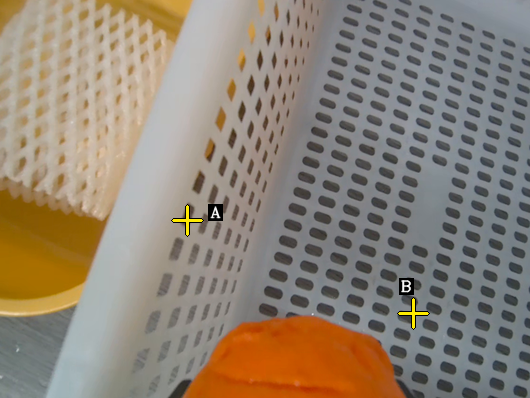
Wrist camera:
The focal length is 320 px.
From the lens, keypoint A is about 10.6 centimeters away.
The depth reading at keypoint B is 17.8 centimeters.
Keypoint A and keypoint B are 14.6 centimeters apart.
